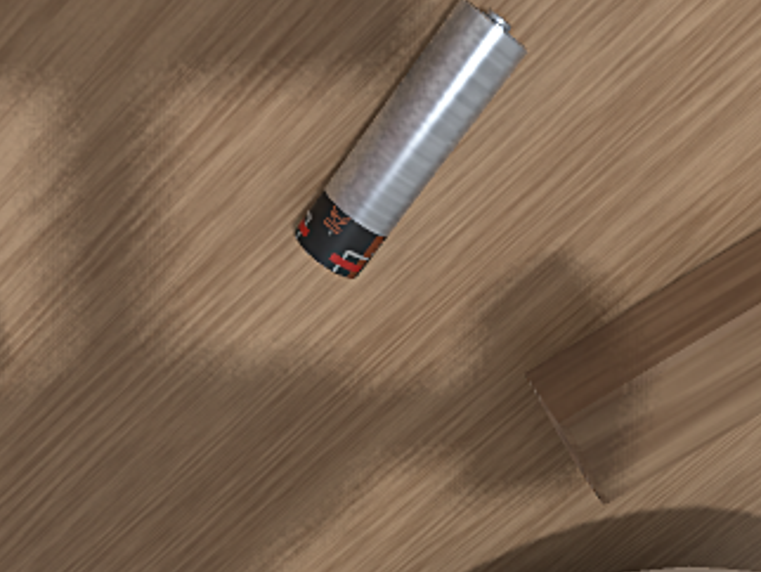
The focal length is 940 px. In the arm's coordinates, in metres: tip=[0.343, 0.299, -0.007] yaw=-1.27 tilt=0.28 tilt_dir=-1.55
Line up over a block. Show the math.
Block: pixel (722, 346)
Spot straight below the gripper: (232, 189)
Offset right in the picture ≈ 0.097 m
Offset up in the picture ≈ -0.037 m
Picture right, in the arm's axes = (cos(yaw), sin(yaw)) = (cos(-1.27), sin(-1.27)) = (0.296, -0.955)
Picture up, in the arm's axes = (-sin(yaw), cos(yaw)) = (0.955, 0.296)
Move = offset right × picture right + offset up × picture up = 0.097 × (0.296, -0.955) + (-0.037) × (0.955, 0.296) = (-0.007, -0.104) m
Target = tip + move = (0.343, 0.299) + (-0.007, -0.104) = (0.336, 0.195) m
Length of the move = √((-0.007)² + (-0.104)²) = 0.104 m
Already lined up (within 0.02 m)? 0.104 ≥ 0.02, so no
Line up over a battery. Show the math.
Battery: pixel (410, 138)
Spot straight below the gripper: (232, 189)
Offset right in the picture ≈ 0.028 m
Offset up in the picture ≈ 0.013 m
Picture right, in the arm's axes = (cos(yaw), sin(yaw)) = (cos(-1.27), sin(-1.27)) = (0.296, -0.955)
Picture up, in the arm's axes = (-sin(yaw), cos(yaw)) = (0.955, 0.296)
Move = offset right × picture right + offset up × picture up = 0.028 × (0.296, -0.955) + 0.013 × (0.955, 0.296) = (0.021, -0.023) m
Target = tip + move = (0.343, 0.299) + (0.021, -0.023) = (0.364, 0.276) m
Length of the move = √(0.021² + (-0.023)²) = 0.031 m
Already lined up (within 0.02 m)? 0.031 ≥ 0.02, so no
